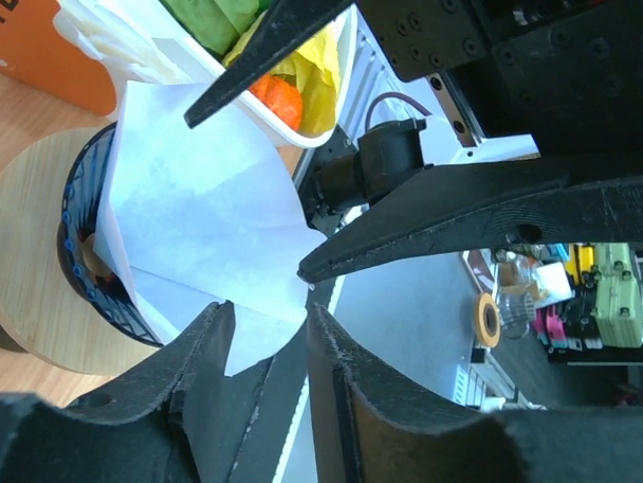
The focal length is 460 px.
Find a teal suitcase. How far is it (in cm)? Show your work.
Pixel: (618, 311)
Endpoints: (618, 278), (618, 346)
Span in pixels = 346 - 278 = 68 px
Physical span ≈ 54.6 cm
Distance from the camera = focal length · physical span / span in pixels = 460 · 54.6 / 68 = 369.4 cm
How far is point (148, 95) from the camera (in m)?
0.16
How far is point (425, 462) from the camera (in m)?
0.05
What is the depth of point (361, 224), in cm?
17.8
